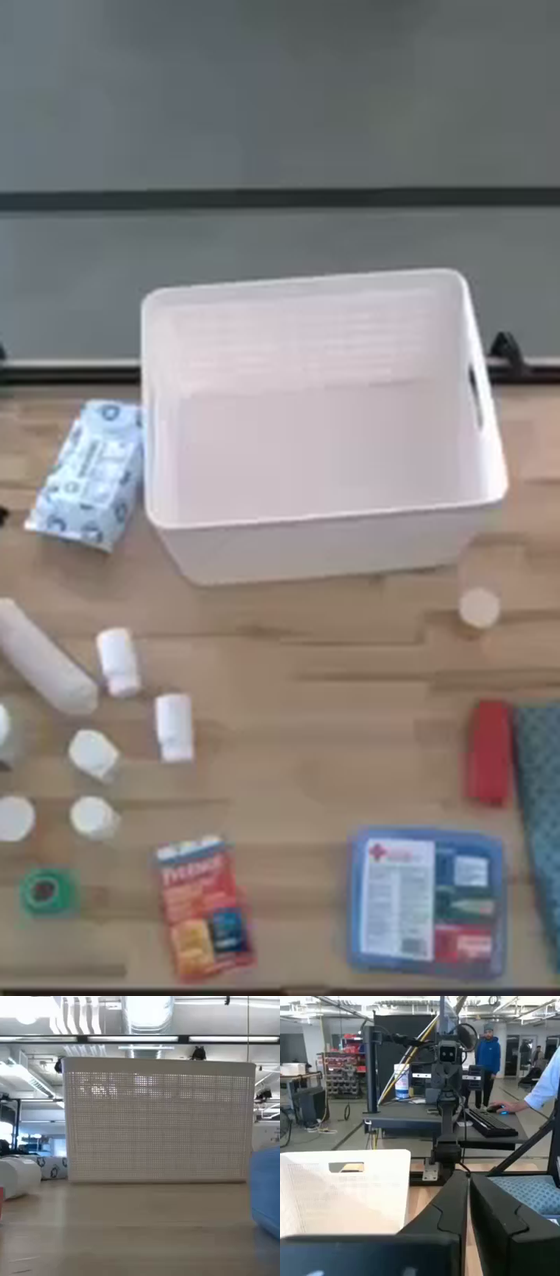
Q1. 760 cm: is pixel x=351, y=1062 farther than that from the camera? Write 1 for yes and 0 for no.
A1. 0

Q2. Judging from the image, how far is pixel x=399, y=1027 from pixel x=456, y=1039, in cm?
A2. 115.9 cm

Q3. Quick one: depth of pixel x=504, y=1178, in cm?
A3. 58.7 cm

